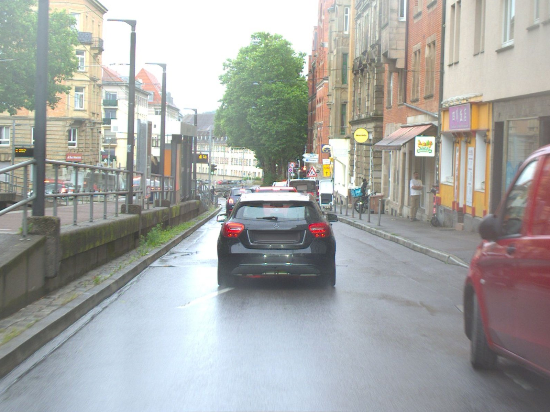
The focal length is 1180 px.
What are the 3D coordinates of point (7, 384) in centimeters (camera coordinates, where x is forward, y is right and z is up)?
(862, -196, -130)

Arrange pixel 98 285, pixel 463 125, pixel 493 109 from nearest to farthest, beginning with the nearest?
pixel 98 285, pixel 493 109, pixel 463 125

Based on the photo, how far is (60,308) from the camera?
41.3 ft

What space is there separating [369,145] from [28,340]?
61551 millimetres

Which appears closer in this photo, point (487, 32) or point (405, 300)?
point (405, 300)

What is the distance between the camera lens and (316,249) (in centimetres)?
1666

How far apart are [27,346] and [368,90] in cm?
6290

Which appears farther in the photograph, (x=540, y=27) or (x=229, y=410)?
(x=540, y=27)

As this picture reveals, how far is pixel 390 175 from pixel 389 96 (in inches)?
161

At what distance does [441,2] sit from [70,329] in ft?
109

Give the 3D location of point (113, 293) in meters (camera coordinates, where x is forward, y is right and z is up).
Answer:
(15.28, -2.10, -1.13)

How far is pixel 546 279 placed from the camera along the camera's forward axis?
7.65 m

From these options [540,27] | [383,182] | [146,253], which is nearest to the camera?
[146,253]

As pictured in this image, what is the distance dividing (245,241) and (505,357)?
7.66 meters

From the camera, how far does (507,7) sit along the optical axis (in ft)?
98.7

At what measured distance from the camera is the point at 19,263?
11835mm

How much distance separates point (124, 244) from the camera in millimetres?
21055

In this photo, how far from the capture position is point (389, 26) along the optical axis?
203ft

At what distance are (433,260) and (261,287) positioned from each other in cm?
767

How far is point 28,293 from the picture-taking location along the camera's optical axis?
12.3 m

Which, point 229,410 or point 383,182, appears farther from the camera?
point 383,182

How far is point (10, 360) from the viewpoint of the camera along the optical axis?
9152 millimetres

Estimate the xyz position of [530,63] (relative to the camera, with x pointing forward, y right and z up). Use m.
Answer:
(27.23, 5.90, 3.28)
